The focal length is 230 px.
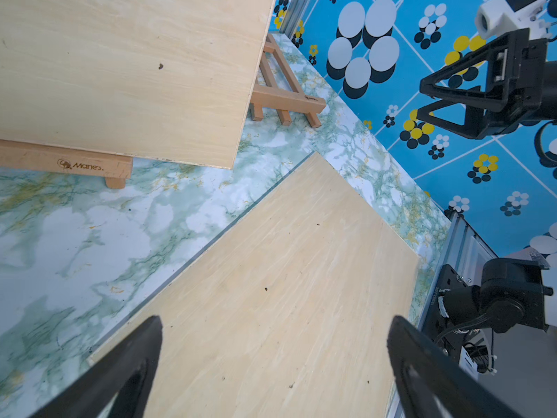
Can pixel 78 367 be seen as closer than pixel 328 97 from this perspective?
Yes

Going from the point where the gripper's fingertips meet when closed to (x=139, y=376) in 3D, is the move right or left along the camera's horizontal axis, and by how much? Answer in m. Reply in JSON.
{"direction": "left", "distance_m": 0.046}

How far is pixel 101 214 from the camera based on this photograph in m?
0.268

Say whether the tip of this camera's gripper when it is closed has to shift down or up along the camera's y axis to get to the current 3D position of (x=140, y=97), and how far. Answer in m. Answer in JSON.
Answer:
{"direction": "up", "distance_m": 0.154}

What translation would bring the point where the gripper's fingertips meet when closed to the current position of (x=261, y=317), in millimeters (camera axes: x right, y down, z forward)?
(-18, 80, 200)

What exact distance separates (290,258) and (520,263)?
0.358 metres

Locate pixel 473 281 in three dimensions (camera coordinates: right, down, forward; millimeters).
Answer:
(435, 151, 549)

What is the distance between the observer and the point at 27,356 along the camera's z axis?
0.196 m

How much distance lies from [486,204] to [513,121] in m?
0.479

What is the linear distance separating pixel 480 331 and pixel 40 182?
2.254ft

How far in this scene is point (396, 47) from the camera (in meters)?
0.597

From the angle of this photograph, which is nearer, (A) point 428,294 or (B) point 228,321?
(B) point 228,321

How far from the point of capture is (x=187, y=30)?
0.215 meters

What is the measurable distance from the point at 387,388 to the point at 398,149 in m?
0.574

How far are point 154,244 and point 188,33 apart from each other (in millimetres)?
219

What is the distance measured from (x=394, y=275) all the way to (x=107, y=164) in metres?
0.470

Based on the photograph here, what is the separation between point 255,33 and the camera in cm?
23.8

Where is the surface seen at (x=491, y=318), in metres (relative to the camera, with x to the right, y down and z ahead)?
(0.312, 0.150, 0.364)

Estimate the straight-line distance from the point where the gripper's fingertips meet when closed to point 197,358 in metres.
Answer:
0.198

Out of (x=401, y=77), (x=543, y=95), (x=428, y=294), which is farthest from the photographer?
(x=401, y=77)

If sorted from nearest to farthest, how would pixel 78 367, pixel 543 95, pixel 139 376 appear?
pixel 139 376 → pixel 78 367 → pixel 543 95

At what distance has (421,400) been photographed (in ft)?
0.275

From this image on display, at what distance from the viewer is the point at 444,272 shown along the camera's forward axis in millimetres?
509

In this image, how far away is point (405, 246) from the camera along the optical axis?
496 mm

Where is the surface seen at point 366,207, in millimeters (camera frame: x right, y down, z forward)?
(183, -4, 496)

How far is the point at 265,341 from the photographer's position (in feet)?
0.943

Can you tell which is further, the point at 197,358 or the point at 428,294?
the point at 428,294
